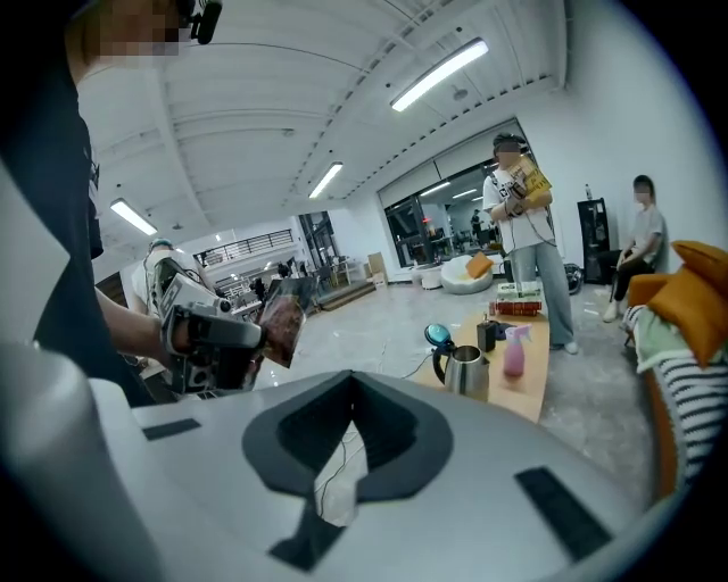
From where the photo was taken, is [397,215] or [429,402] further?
[397,215]

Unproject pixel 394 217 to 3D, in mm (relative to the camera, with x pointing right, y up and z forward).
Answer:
(1044, 1982, 4375)

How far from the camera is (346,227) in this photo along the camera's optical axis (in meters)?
5.188

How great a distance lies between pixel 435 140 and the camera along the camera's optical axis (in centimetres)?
247.8

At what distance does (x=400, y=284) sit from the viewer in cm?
440.7

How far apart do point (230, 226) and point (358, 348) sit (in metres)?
3.798

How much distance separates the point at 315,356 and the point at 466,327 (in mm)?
1817

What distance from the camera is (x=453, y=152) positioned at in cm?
249.2

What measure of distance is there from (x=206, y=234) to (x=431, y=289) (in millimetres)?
5024

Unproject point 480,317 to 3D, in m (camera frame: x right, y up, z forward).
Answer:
(0.807, -0.174, 0.959)

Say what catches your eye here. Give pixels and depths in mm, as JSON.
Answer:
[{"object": "packet", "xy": [282, 321], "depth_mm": 157}, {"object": "teapot", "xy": [464, 370], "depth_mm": 440}]

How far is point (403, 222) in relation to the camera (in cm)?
427.6

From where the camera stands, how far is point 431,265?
11.377 ft

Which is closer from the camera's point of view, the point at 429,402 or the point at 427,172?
the point at 429,402

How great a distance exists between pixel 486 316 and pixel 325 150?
3120mm

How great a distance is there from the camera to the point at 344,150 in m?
2.471

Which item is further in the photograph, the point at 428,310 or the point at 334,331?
the point at 334,331

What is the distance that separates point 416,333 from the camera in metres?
1.937
